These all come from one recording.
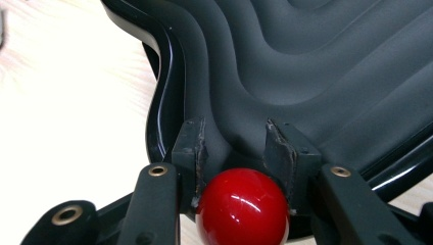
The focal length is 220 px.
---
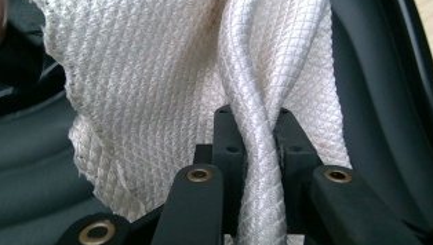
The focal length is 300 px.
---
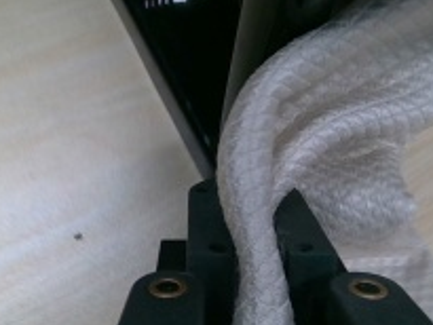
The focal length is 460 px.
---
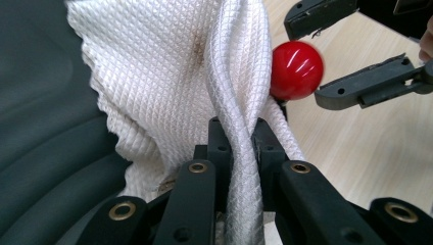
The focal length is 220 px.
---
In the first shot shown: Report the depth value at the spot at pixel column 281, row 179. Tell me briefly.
8.8 centimetres or so.
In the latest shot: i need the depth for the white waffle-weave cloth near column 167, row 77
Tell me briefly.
It's about 13.9 centimetres away.
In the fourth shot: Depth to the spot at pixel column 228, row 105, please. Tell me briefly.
That's 9.0 centimetres.
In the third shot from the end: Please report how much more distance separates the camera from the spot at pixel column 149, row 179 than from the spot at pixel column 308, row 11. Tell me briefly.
by 2.3 centimetres
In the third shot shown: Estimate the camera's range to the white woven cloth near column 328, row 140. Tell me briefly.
Maybe 10.0 centimetres.
